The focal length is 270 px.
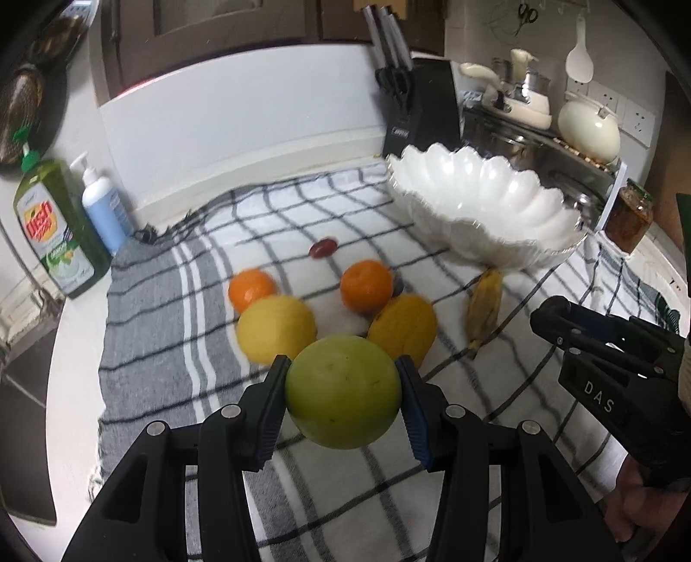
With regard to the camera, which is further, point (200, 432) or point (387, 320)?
point (387, 320)

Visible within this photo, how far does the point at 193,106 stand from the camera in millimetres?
297

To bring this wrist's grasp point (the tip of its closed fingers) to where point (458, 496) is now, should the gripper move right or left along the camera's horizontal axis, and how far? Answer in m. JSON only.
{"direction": "right", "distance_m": 0.026}

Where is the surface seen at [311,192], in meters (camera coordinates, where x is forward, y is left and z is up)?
(0.400, 0.049, 0.162)

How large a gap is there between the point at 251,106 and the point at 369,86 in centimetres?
23.8

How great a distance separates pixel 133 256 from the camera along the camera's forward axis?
29.7 centimetres

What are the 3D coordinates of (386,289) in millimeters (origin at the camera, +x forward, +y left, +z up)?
(223, -37, 3)

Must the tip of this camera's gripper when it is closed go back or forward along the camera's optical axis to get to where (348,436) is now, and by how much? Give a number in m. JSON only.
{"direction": "back", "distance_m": 0.046}

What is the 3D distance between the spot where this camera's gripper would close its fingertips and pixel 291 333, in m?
0.059

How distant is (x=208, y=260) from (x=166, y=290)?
67 mm

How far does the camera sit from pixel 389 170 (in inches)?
12.68

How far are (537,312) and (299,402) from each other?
0.172 metres

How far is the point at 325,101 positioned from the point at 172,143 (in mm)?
284

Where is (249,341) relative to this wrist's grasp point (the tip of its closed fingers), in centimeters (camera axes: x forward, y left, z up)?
(4.7, 6.5, 0.1)

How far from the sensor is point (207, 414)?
0.581 feet

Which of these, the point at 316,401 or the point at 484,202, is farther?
the point at 484,202

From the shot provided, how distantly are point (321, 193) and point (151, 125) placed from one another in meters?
0.319

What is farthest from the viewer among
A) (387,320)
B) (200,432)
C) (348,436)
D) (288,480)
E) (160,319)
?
(160,319)

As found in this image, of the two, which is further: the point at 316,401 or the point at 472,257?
the point at 472,257

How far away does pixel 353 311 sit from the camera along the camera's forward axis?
244mm

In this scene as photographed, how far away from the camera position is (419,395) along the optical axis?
3.28 inches

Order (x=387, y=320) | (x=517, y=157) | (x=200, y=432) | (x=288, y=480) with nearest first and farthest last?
(x=200, y=432), (x=288, y=480), (x=387, y=320), (x=517, y=157)

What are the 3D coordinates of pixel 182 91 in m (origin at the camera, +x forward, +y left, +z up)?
(0.268, 0.251, 0.317)

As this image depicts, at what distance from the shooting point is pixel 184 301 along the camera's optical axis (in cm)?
25.8

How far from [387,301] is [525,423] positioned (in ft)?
0.550

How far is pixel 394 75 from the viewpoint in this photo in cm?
33.2

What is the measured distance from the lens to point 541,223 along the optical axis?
313mm
